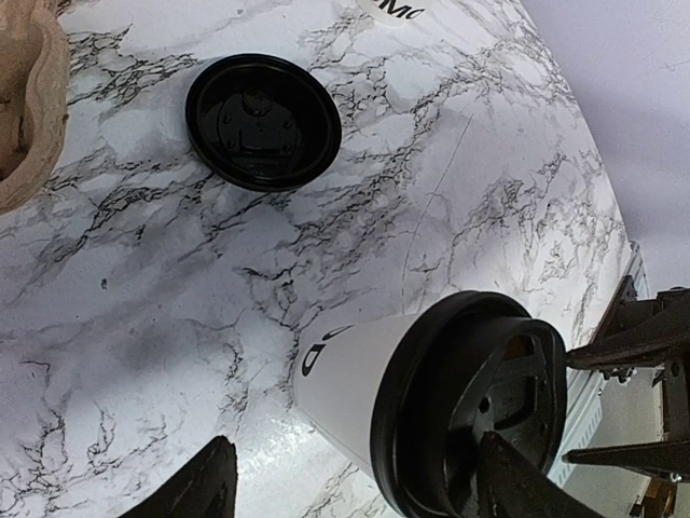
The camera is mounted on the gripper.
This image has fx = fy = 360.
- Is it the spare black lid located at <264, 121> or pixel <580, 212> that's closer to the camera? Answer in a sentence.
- That would be the spare black lid located at <264, 121>.
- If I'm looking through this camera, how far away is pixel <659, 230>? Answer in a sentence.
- Its depth is about 495 mm.
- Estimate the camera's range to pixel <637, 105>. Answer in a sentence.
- I'd say 433 mm.
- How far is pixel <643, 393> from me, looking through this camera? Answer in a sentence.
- It's roughly 497 mm from the lens.
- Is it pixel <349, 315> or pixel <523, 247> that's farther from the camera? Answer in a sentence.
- Pixel <523, 247> is deeper.
